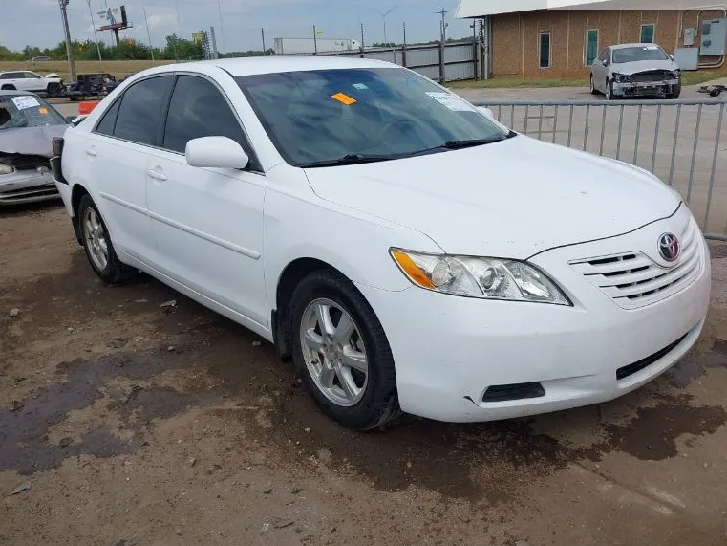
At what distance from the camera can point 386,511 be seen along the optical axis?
2.67 metres

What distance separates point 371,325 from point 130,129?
2.81 meters

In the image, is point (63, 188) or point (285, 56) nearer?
point (285, 56)

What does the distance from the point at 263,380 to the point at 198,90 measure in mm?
1791

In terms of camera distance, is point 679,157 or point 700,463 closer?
point 700,463

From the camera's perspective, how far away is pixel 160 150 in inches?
167

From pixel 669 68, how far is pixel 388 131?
718 inches

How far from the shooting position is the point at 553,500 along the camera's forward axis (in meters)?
2.68

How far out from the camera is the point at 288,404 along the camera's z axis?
352 centimetres

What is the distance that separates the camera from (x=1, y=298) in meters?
5.45

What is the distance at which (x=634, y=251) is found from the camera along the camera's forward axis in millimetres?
2725

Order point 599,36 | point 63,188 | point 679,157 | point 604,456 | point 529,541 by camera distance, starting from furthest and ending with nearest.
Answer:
point 599,36
point 679,157
point 63,188
point 604,456
point 529,541

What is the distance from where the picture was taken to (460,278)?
2.59 m

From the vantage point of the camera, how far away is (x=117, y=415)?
3.51 meters

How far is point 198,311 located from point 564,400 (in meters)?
2.97

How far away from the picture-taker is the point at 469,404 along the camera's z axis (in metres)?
2.66

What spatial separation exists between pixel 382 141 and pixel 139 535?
7.32 feet

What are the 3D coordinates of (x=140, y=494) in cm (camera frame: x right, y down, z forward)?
(-94, 94, 285)

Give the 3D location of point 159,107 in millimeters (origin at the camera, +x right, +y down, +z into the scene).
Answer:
(-1352, -1093, 4418)

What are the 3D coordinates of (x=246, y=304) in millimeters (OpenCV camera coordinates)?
(-627, 169, 3606)

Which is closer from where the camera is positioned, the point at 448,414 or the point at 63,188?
the point at 448,414

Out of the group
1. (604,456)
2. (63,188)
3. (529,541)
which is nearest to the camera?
(529,541)

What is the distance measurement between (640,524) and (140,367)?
112 inches
